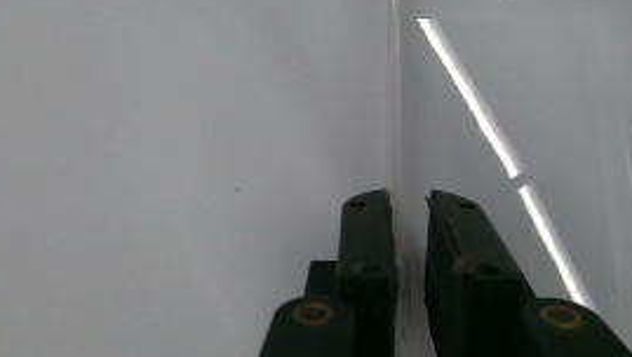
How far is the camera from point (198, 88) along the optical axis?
0.410ft

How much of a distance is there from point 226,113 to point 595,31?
3.73 inches

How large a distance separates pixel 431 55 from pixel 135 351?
3.76 inches

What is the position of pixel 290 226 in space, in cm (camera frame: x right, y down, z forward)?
(-0.6, 1.1, 11.5)

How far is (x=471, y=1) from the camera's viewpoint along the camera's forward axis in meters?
0.129

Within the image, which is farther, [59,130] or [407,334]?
[59,130]

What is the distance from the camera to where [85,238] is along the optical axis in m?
0.116

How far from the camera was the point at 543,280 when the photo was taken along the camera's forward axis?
0.110 meters

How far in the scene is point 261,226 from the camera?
11.5cm

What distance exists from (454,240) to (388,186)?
0.039 m

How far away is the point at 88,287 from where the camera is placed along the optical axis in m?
0.113

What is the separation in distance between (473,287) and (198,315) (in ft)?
0.215

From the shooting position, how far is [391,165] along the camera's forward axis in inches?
4.61

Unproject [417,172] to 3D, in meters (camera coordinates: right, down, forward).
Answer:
(0.024, -0.001, 0.118)

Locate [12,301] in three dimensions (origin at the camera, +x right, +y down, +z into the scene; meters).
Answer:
(-0.064, 0.026, 0.113)

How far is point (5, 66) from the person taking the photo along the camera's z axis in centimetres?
12.8

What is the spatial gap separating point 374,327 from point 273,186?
0.055 meters

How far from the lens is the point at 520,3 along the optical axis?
12.8cm

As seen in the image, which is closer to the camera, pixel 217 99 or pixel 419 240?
pixel 419 240

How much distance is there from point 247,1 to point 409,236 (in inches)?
2.88

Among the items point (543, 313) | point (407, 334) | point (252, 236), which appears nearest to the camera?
point (543, 313)

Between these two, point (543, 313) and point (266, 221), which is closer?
point (543, 313)

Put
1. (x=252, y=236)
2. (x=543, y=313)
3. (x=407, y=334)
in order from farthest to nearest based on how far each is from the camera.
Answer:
(x=252, y=236), (x=407, y=334), (x=543, y=313)
